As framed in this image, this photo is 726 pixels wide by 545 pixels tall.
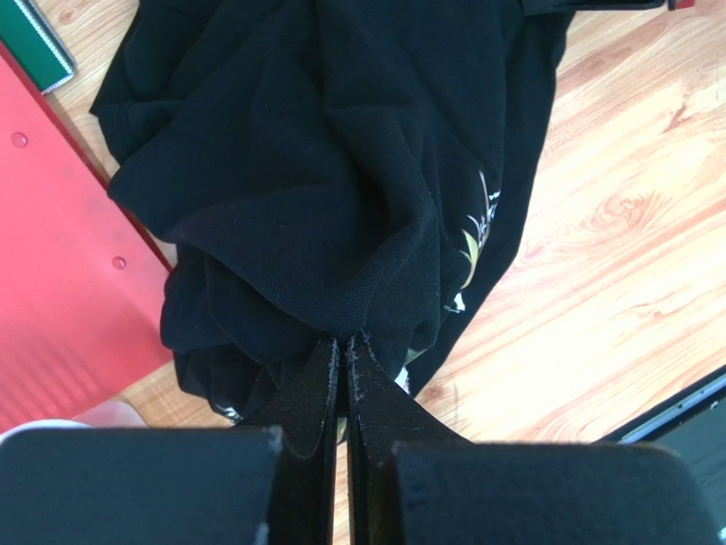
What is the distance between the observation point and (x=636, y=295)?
0.379m

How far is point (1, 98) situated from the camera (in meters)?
0.262

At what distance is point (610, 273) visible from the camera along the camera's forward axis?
0.371 m

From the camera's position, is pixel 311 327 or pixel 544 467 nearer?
pixel 544 467

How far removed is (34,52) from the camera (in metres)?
0.272

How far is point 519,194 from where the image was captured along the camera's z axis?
0.331m

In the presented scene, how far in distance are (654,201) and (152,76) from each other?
0.349m

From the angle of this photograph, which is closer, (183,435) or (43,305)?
(183,435)

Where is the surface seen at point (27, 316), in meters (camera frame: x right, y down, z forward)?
(-0.214, 0.028, 0.303)

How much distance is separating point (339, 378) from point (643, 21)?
35.2 centimetres

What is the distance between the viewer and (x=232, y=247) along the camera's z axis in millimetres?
163

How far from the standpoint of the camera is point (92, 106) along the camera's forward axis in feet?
0.921

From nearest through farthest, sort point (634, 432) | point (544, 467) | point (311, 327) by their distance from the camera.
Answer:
point (544, 467) < point (311, 327) < point (634, 432)

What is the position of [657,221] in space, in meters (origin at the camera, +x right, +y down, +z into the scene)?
(0.217, -0.038, 0.368)

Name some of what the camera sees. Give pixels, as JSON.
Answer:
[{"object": "black cloth", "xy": [333, 170]}]

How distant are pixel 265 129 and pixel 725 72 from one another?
1.094 feet

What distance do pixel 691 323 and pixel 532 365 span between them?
0.441ft

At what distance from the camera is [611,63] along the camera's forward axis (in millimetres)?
336
